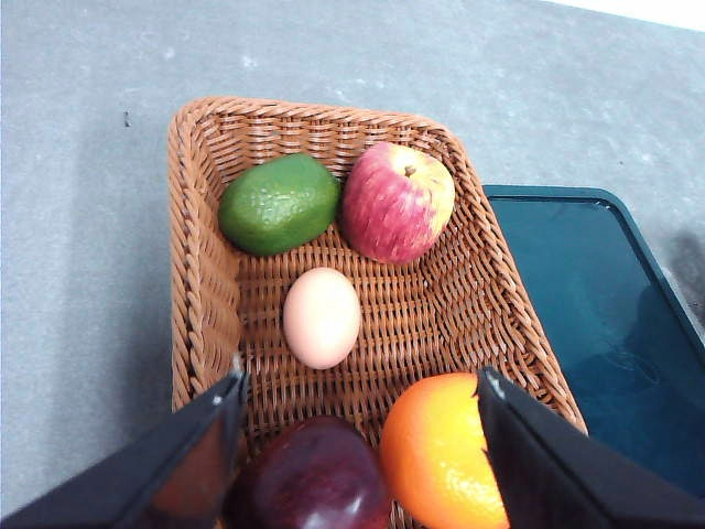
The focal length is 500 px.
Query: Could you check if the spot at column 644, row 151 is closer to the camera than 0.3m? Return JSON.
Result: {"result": false}
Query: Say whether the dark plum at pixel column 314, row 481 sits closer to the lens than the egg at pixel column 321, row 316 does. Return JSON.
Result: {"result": true}
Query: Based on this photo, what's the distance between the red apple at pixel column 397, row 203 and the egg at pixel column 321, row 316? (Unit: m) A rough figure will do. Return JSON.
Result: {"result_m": 0.08}
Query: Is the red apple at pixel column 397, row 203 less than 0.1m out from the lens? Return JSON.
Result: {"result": false}
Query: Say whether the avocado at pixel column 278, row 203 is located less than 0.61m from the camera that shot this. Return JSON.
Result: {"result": true}
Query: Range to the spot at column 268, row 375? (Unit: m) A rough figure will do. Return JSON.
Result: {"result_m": 0.28}
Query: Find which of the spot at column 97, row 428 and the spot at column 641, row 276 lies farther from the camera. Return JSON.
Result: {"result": "spot at column 641, row 276"}
